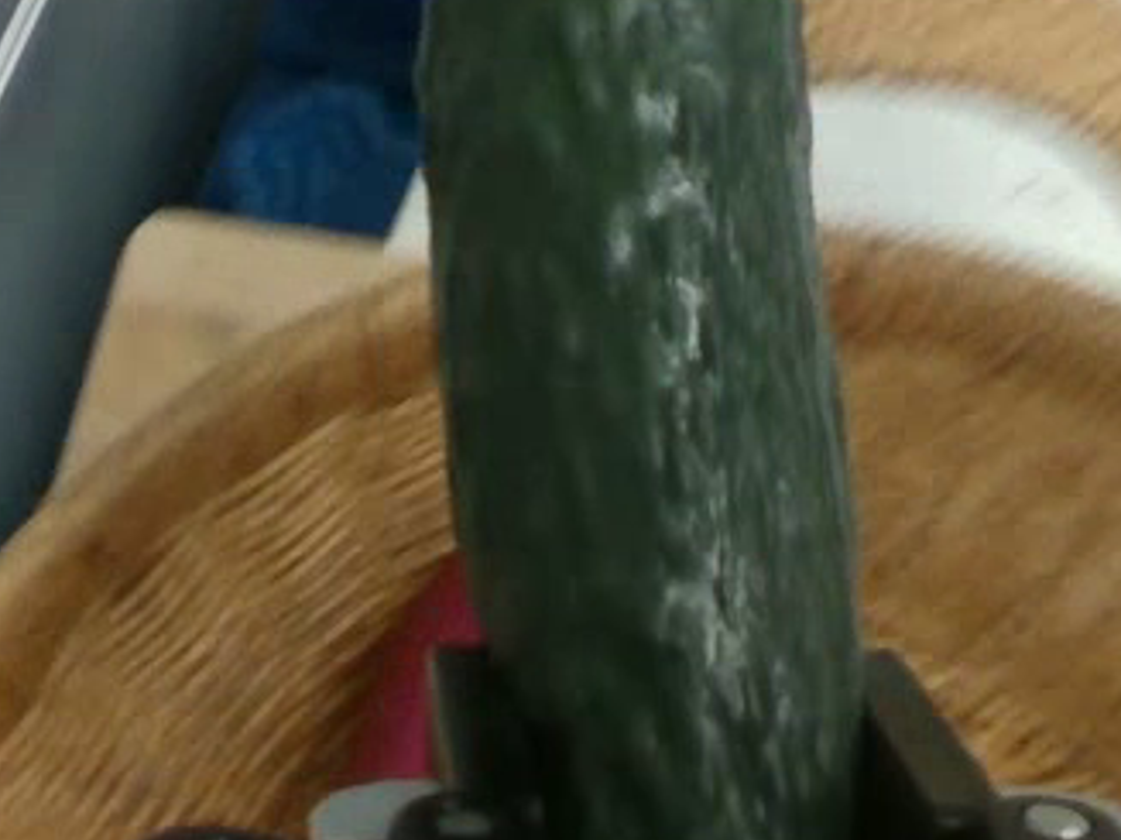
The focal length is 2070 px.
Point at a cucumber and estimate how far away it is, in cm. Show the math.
Pixel: (653, 509)
Opposite edges: (440, 340), (820, 307)
Size in the image = √((820 - 440)² + (340 - 307)²) = 381 px
Actual size ≈ 3.0 cm
Depth = focal length · actual size / size in the image = 2070 · 3.0 / 381 = 16.3 cm
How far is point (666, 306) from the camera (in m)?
0.150
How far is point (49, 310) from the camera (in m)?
0.674
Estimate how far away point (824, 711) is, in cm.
15.4
